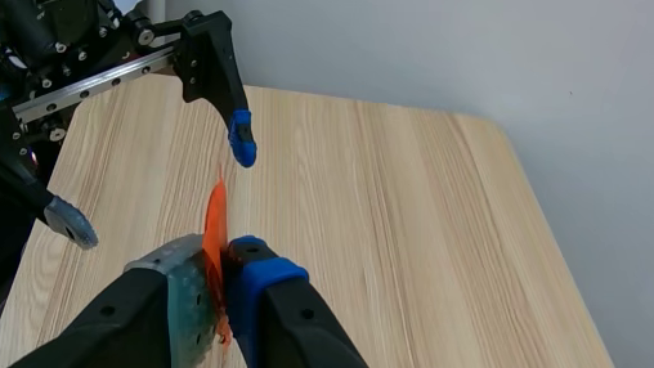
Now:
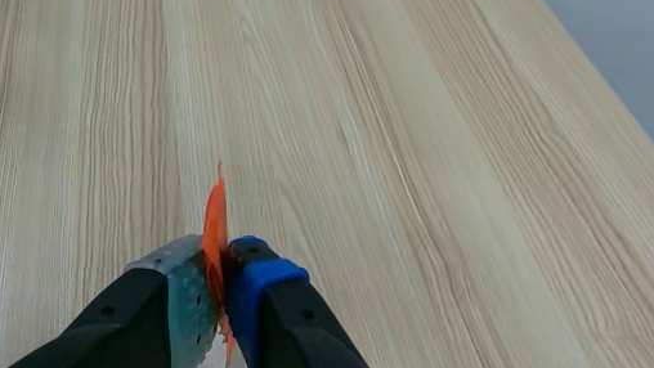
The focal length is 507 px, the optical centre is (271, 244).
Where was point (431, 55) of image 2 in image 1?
[442, 227]
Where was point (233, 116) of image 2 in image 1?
[280, 244]
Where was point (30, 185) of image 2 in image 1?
[112, 266]
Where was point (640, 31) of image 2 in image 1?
[609, 233]
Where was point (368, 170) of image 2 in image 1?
[379, 313]
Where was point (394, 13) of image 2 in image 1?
[419, 184]
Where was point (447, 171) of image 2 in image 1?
[439, 328]
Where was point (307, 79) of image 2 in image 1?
[342, 225]
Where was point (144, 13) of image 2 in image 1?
[222, 138]
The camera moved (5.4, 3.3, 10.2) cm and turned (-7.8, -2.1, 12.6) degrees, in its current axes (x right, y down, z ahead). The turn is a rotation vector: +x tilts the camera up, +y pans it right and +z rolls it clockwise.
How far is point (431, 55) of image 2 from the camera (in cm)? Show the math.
Same point in image 1: (442, 227)
Lens distortion: small
Corrected for the turn = (442, 227) rotated by (7.8, 2.1, -12.6) degrees = (451, 117)
Disparity in y = 117 - 55 = 62 px
Pixels from centre = 117 - 244 = -127 px
Depth = (focal length * move down - pixels from centre * move ahead) / disparity = (507 * 3.3 - (-127) * 10.2) / 62 = (1673.1 - (-1295.4)) / 62 = 2968.5 / 62 = 47.9 cm
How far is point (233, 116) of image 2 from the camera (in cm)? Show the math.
Same point in image 1: (280, 244)
Lens distortion: small
Corrected for the turn = (280, 244) rotated by (7.8, 2.1, -12.6) degrees = (291, 171)
Disparity in x = 291 - 233 = 58 px
Pixels from centre = 291 - 271 = 20 px
Depth = (focal length * move right - pixels from centre * move ahead) / disparity = (507 * 5.4 - 20 * 10.2) / 58 = (2737.8 - 204) / 58 = 2533.8 / 58 = 43.7 cm
